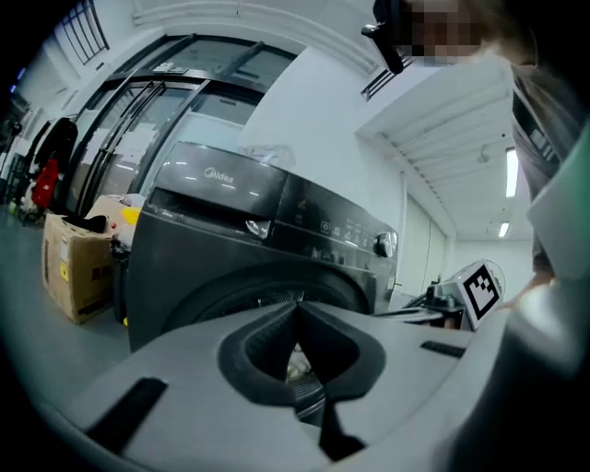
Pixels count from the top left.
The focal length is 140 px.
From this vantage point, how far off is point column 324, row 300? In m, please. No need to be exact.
It's about 0.26m away.
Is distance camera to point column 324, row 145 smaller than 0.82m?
No
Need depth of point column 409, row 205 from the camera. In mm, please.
I'd estimate 2192mm.
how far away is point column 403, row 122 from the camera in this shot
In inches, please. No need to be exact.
Close to 49in.
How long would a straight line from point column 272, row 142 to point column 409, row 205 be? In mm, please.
approx 2636mm
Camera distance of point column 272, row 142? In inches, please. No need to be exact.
Roughly 44in.
